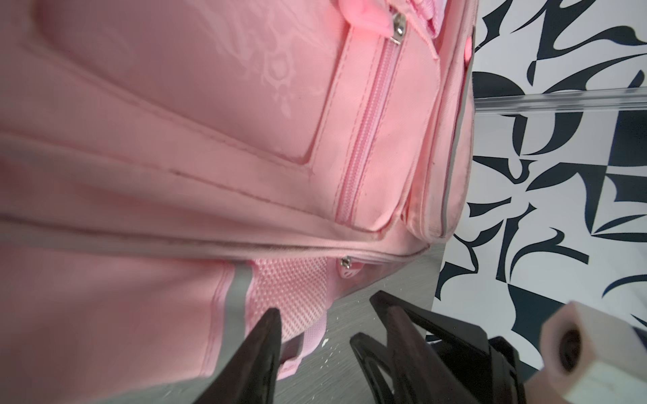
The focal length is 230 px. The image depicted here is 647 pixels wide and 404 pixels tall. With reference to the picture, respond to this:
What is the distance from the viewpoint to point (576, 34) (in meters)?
0.444

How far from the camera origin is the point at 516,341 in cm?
58.5

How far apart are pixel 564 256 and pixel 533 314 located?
156mm

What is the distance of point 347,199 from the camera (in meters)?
0.141

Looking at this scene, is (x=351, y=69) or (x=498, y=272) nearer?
(x=351, y=69)

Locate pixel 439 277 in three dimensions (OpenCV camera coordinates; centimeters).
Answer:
(34.7, 24.8, 71.9)

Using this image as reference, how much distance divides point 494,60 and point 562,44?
0.386 ft

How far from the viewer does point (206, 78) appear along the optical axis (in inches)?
3.29

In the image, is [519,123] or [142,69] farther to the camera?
[519,123]

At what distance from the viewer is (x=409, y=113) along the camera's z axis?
14.5 cm

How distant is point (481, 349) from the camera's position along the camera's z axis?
148 mm

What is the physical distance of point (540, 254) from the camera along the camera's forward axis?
0.587 metres

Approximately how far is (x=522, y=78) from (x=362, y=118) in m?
0.698

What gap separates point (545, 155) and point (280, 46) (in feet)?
2.619

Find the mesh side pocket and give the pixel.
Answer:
(290, 283)

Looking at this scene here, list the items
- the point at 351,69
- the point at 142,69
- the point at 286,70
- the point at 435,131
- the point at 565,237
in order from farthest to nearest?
the point at 565,237, the point at 435,131, the point at 351,69, the point at 286,70, the point at 142,69

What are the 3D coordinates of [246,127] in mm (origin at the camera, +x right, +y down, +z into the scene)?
(-35, -27, 96)

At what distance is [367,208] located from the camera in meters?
0.149
